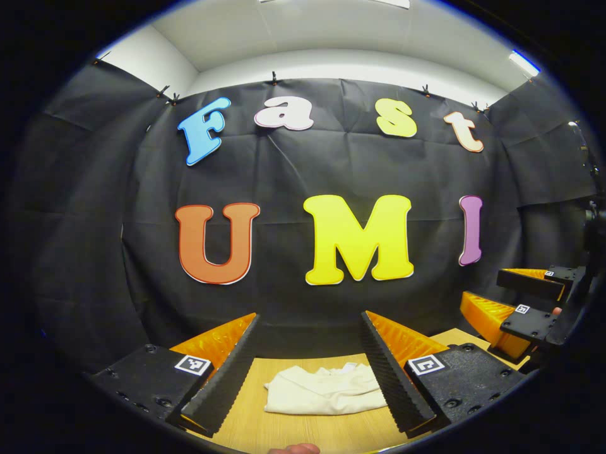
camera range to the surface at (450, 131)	640 mm
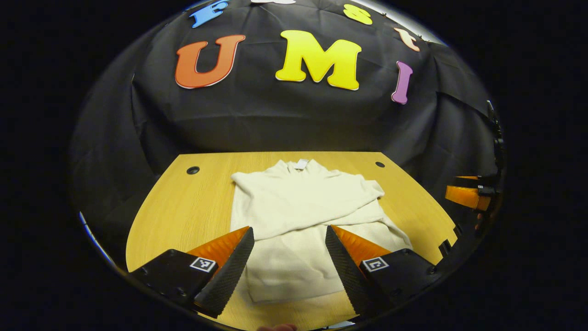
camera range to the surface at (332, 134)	621 mm
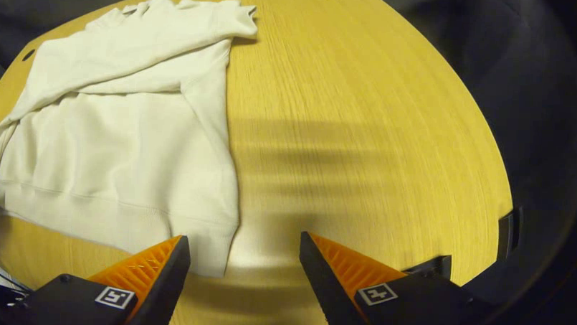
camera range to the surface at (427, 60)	299 mm
